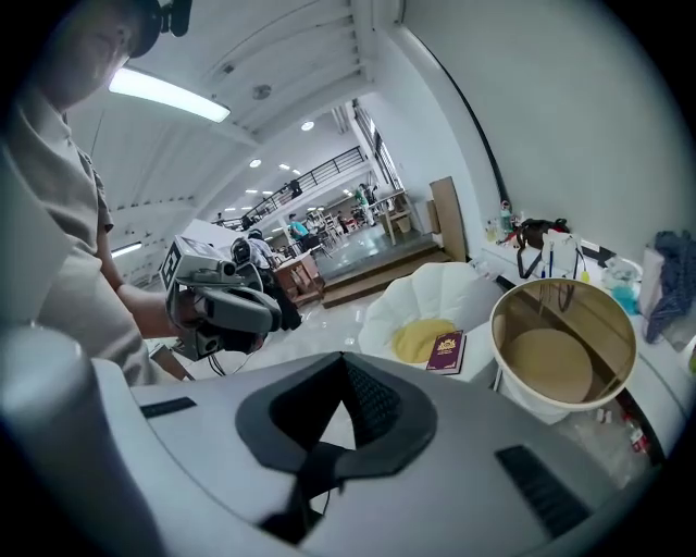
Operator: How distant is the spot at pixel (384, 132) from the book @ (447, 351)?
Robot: roughly 11.9 ft
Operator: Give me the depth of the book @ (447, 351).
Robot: roughly 2.1 ft
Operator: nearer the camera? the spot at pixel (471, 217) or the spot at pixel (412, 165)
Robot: the spot at pixel (471, 217)
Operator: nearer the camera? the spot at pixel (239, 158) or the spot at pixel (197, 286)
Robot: the spot at pixel (197, 286)
